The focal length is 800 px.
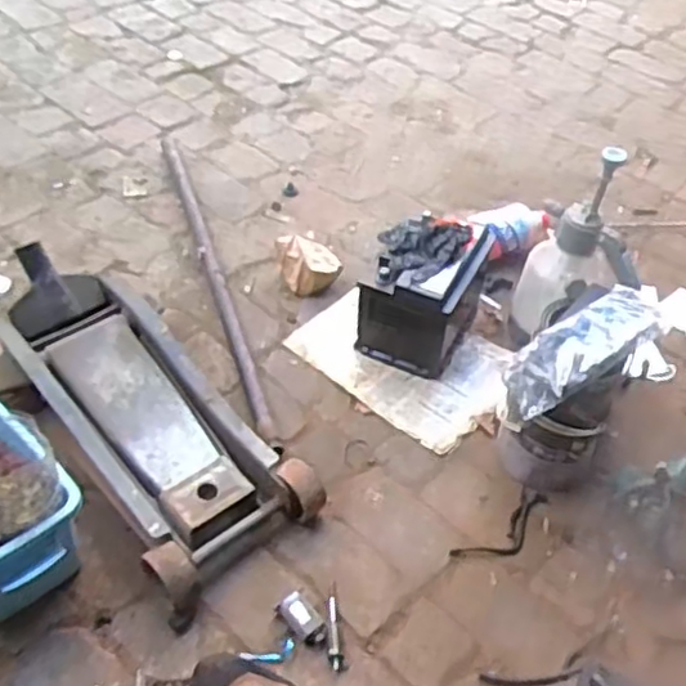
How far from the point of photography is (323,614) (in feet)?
3.520

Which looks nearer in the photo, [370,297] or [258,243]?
[370,297]

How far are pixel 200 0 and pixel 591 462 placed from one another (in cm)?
190.1

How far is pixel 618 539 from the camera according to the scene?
4.017 ft

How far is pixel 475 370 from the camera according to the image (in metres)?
1.450

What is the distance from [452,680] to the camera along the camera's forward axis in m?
1.036

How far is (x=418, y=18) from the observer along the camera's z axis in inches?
94.84

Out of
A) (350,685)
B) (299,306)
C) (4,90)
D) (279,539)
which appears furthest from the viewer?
(4,90)

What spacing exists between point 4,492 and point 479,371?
2.662 ft

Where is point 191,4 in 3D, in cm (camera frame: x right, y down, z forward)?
(-44.3, -99.9, 248.5)

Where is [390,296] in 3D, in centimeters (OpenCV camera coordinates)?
(8.2, -7.6, 134.9)

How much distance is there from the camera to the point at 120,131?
1973 mm

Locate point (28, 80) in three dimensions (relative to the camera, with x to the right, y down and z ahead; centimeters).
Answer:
(-79.8, -66.8, 216.3)

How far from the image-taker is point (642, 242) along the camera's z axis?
5.617 feet

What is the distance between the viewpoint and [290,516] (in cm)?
118.3

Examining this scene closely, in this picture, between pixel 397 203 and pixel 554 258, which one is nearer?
pixel 554 258

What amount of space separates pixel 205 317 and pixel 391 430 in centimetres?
42.4

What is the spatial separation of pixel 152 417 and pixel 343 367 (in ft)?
1.187

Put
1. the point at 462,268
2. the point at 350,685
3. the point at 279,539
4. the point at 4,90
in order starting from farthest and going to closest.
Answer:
the point at 4,90, the point at 462,268, the point at 279,539, the point at 350,685

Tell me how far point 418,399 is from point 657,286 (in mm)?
591

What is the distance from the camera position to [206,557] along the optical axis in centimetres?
111.0

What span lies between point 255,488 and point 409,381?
382mm

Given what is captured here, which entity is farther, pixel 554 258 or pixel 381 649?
pixel 554 258
